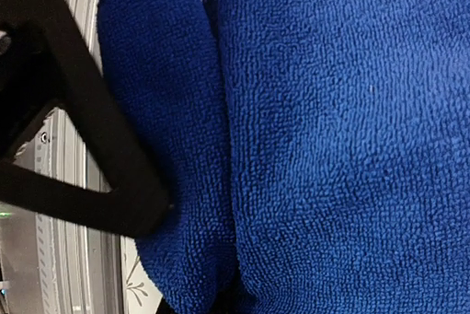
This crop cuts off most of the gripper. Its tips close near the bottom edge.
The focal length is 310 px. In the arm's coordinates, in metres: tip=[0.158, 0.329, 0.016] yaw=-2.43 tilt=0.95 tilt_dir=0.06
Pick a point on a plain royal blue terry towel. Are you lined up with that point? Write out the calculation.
Plain royal blue terry towel: pixel (305, 106)
Where the gripper would land if lowered straight down: (200, 301)
Error right in the image: about 0.039 m
Error up in the image: about 0.057 m
Image right, in the arm's axes = (cos(yaw), sin(yaw)) = (cos(-2.43), sin(-2.43)) = (-0.757, -0.653)
Image up, in the arm's axes = (-sin(yaw), cos(yaw)) = (0.653, -0.757)
Move = error right * image right + error up * image up = 0.039 * (-0.757, -0.653) + 0.057 * (0.653, -0.757) = (0.008, -0.069) m
Target = tip + move = (0.158, 0.329) + (0.008, -0.069) = (0.166, 0.260) m
Length of the move = sqrt(0.008^2 + (-0.069)^2) = 0.069 m
Lined up (within 0.02 m)? 0.069 >= 0.02, so no
